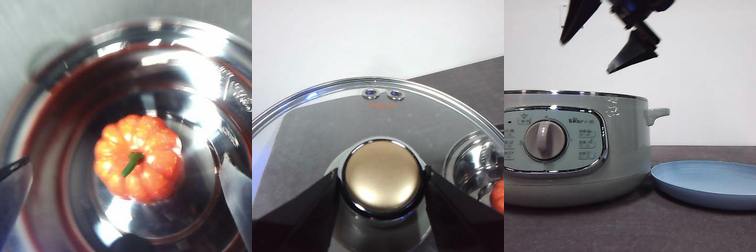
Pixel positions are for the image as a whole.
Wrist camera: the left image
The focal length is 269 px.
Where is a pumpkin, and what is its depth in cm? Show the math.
Pixel: (138, 157)
Edge pixels: (94, 156), (182, 161)
Apparent size = √((182 - 94)² + (161 - 156)²) = 88 px
Actual size ≈ 7.5 cm
Depth = focal length · actual size / apparent size = 269 · 7.5 / 88 = 22.9 cm
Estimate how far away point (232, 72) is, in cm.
21.4
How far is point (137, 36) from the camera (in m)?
0.230
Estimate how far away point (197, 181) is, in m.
0.270
